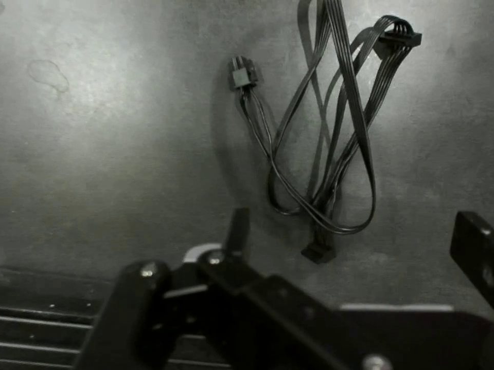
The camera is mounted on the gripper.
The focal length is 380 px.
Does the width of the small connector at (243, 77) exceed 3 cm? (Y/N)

N

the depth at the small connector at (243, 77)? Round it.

Approximately 26 cm

